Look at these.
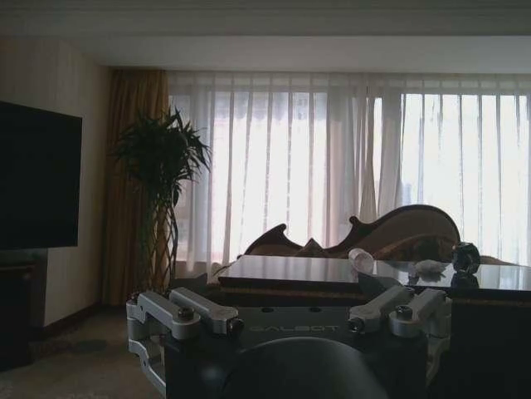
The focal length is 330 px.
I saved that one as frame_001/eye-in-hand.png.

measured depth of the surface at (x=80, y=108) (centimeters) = 270
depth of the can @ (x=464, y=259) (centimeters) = 105
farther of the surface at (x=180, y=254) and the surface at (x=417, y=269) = surface at (x=180, y=254)
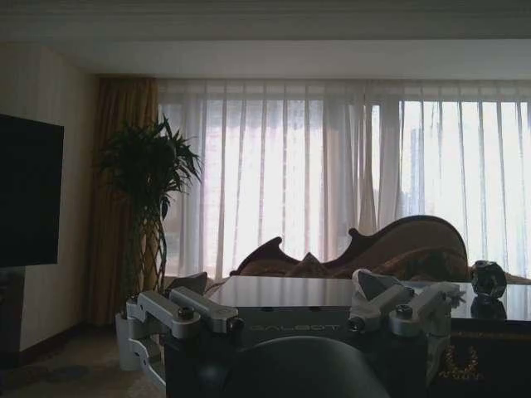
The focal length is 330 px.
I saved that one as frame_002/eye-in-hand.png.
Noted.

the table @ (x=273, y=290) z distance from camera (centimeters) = 101
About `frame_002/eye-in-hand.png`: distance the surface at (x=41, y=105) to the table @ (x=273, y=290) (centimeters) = 230
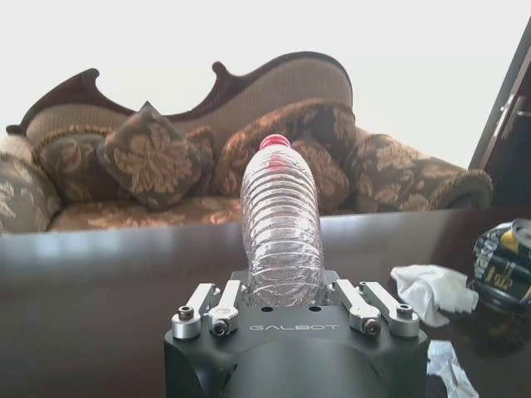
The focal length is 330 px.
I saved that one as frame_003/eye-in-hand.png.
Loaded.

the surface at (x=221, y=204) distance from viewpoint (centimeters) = 140
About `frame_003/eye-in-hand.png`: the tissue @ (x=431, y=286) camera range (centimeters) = 39
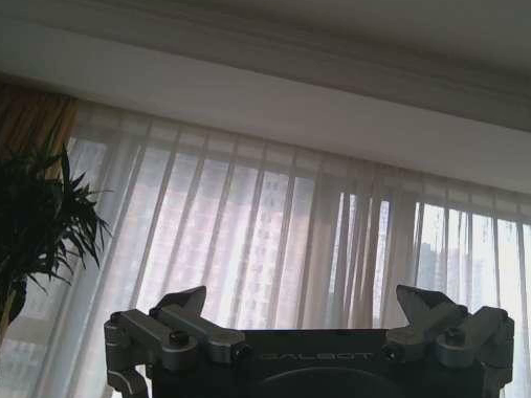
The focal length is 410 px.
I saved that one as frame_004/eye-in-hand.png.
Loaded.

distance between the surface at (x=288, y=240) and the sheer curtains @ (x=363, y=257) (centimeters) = 48
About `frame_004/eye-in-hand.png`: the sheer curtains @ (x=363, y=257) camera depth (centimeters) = 256
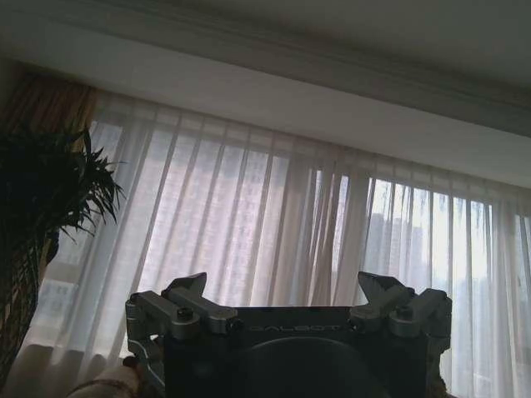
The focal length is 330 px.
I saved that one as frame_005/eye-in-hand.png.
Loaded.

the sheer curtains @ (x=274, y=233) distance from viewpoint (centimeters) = 252
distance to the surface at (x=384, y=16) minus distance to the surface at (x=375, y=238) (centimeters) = -104
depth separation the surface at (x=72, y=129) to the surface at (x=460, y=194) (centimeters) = 60
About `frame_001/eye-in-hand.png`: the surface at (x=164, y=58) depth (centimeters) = 279
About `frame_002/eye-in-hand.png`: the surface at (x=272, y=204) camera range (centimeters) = 303
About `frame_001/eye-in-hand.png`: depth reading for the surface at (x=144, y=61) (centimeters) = 286
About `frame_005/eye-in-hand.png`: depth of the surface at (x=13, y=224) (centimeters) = 157
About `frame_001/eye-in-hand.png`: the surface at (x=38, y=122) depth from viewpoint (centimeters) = 213
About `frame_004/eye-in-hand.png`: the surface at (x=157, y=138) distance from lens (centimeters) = 267
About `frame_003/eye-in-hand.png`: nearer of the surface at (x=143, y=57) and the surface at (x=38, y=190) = surface at (x=38, y=190)
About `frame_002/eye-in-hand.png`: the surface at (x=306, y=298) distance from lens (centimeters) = 92
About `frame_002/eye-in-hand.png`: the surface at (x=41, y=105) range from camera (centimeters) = 231
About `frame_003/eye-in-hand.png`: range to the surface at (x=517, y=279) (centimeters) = 40
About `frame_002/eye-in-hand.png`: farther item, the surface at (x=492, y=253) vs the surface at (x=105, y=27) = surface at (x=492, y=253)
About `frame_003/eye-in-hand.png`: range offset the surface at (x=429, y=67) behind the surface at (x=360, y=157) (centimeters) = 33
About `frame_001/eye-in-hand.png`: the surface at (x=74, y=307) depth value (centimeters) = 274
